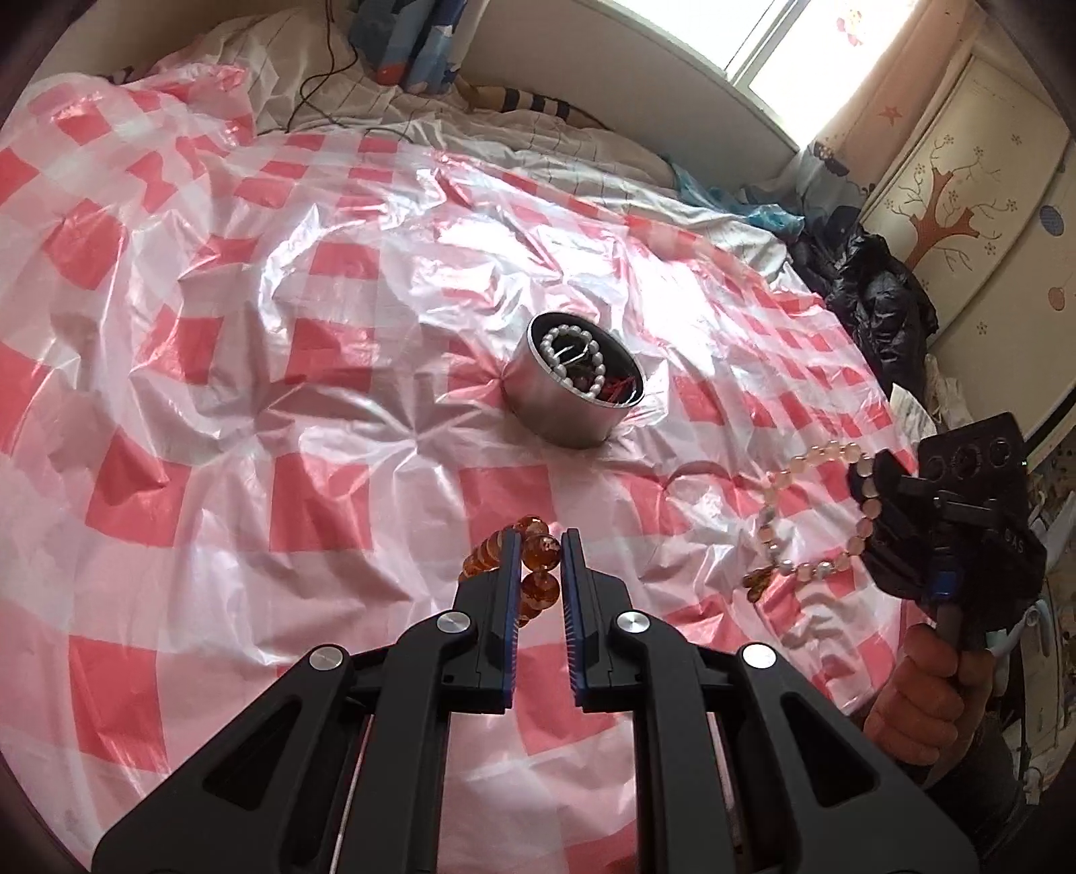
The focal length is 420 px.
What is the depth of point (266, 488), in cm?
18.0
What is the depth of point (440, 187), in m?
0.45
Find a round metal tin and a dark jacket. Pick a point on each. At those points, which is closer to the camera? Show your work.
Round metal tin: pixel (565, 419), depth ≈ 28.0 cm
Dark jacket: pixel (874, 296), depth ≈ 76.2 cm
Depths: 28.0 < 76.2
Closer to the camera: round metal tin
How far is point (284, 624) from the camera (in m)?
0.15
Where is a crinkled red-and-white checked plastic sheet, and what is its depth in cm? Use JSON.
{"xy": [323, 376], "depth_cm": 22.7}
